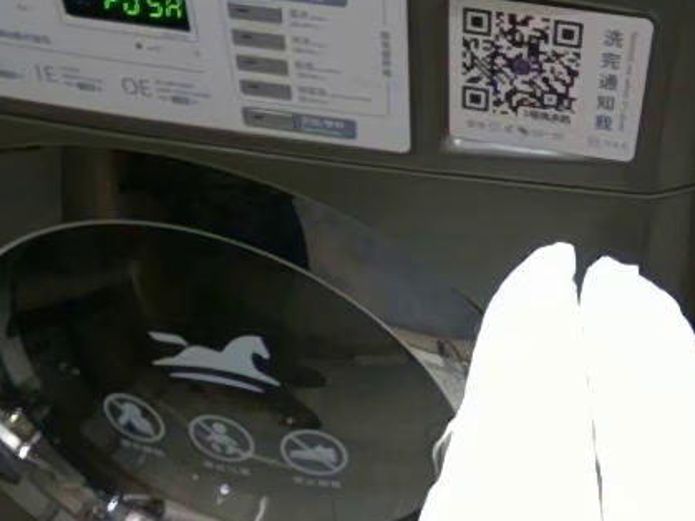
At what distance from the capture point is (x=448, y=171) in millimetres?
602

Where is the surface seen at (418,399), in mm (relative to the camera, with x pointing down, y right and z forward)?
(98, 53, 765)

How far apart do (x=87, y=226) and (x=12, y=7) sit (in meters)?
0.176

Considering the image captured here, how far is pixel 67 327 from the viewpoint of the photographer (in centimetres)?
84.7

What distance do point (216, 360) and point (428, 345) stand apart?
0.171 m

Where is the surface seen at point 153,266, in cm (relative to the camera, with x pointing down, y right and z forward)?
(0.5, -12.8, 76.4)

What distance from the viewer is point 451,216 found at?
0.625m

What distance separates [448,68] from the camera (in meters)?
0.560

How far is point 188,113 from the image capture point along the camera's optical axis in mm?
615

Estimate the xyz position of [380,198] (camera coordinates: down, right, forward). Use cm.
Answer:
(-3.5, 2.1, 62.6)

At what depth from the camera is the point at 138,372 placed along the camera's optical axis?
2.753ft

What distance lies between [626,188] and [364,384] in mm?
265

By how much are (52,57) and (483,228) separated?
25.0 cm

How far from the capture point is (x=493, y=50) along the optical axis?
1.789 feet

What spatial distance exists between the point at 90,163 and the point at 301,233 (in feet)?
0.430

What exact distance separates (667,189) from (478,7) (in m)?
0.145

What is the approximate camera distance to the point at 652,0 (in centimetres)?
50.6

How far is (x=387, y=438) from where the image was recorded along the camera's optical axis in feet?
2.648
